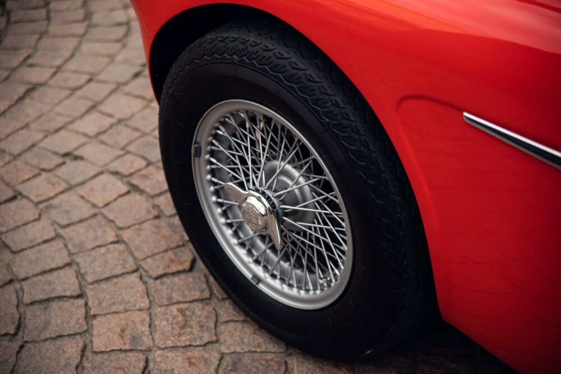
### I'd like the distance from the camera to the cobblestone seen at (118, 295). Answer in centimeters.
142.2 cm

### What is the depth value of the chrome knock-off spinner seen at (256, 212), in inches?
48.1 in

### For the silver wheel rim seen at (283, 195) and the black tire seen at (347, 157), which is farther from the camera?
the silver wheel rim

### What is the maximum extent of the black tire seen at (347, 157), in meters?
0.522 m

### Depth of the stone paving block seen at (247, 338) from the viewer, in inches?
52.5 in

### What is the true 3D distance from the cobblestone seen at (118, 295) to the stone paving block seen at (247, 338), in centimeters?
27.3 cm

